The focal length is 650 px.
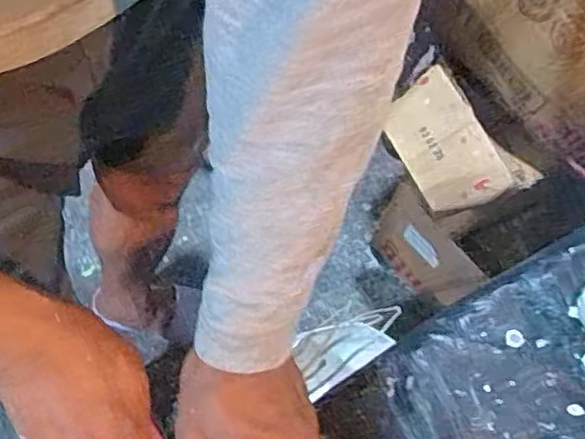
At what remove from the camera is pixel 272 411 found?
36.2 cm

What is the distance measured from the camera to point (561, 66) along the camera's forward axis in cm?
69.9

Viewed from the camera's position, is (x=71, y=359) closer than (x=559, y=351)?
Yes

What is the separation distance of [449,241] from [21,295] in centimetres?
73.0

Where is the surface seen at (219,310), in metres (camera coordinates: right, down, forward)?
(-0.043, 0.053, 0.370)

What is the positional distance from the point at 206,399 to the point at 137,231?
51.5cm

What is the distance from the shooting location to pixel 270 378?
0.375 metres

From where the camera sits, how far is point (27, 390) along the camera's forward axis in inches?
14.10

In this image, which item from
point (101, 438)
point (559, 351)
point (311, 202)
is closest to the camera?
point (311, 202)

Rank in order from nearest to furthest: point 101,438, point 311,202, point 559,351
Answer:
point 311,202, point 101,438, point 559,351

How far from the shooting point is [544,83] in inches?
28.14

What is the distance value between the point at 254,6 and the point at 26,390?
0.247m

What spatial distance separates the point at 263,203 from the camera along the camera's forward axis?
1.093 feet

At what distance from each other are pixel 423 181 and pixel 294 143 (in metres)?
0.529

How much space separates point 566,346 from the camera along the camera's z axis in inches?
18.61

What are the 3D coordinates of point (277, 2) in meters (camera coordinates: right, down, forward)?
(-0.008, -0.091, 0.284)

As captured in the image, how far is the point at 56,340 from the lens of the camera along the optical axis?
14.30 inches

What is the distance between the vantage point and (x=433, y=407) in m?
0.443

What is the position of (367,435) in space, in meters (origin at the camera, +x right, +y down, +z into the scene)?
(0.049, 0.145, 0.434)

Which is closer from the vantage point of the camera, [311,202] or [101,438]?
[311,202]

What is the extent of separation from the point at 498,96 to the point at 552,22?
12.8cm

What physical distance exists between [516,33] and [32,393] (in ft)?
1.942
